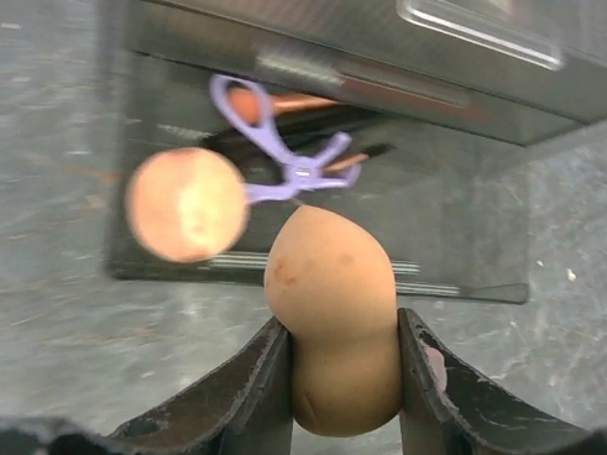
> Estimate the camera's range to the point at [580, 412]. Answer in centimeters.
about 38.9 centimeters
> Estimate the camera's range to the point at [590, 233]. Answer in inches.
about 16.3 inches
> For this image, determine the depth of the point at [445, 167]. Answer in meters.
about 0.370 meters
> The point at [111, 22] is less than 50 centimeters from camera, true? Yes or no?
yes
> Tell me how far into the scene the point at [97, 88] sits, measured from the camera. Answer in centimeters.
about 29.6 centimeters
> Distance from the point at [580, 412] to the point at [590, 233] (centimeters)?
about 14.3 centimeters
